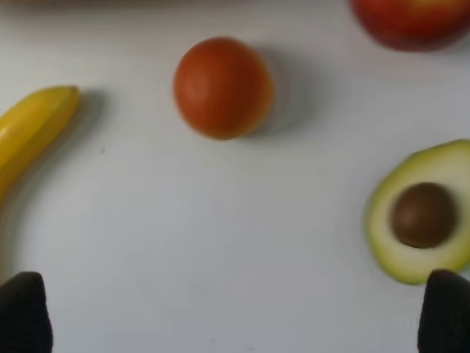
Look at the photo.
> Nudging the red apple located at <410, 10> sideways with fingers on its left side in the camera's view: toward the gripper or away from the gripper?
away from the gripper
> Scanning this photo from bottom to top, which do you reach first, the banana located at <28, 128> or the red apple located at <410, 10>?
the banana
> Suppose the frame were flipped horizontally; would the banana located at <28, 128> then be rightward of the red apple located at <410, 10>?
yes
